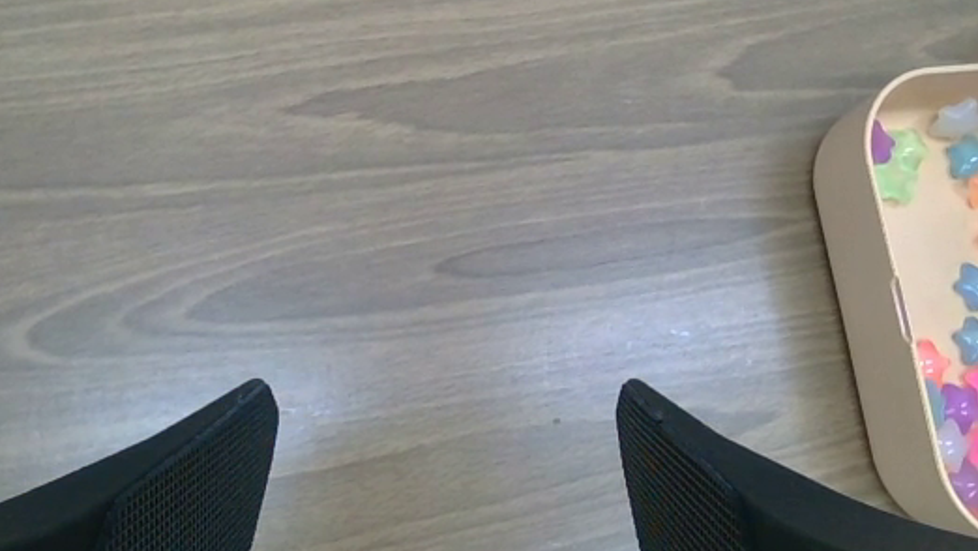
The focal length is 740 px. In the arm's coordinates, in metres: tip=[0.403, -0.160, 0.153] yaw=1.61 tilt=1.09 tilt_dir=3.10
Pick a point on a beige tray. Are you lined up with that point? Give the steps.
Beige tray: pixel (928, 242)
Spot straight below the gripper: (403, 430)
Error right in the image ≈ 0.228 m
Error up in the image ≈ 0.082 m
Image right, in the arm's axes = (cos(yaw), sin(yaw)) = (cos(1.61), sin(1.61)) = (-0.039, 0.999)
Image up, in the arm's axes = (-sin(yaw), cos(yaw)) = (-0.999, -0.039)
Move = error right × image right + error up × image up = 0.228 × (-0.039, 0.999) + 0.082 × (-0.999, -0.039) = (-0.091, 0.225) m
New position = tip + move = (0.403, -0.160) + (-0.091, 0.225) = (0.312, 0.065) m
Length of the move = √((-0.091)² + 0.225²) = 0.243 m
Lined up (within 0.02 m)? 0.243 ≥ 0.02, so no
